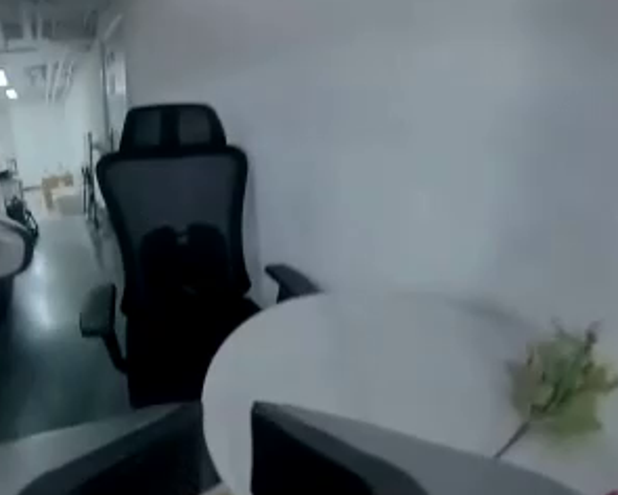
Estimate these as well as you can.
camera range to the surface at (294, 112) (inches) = 37.8
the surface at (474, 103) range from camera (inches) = 23.8
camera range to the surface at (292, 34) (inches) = 35.2
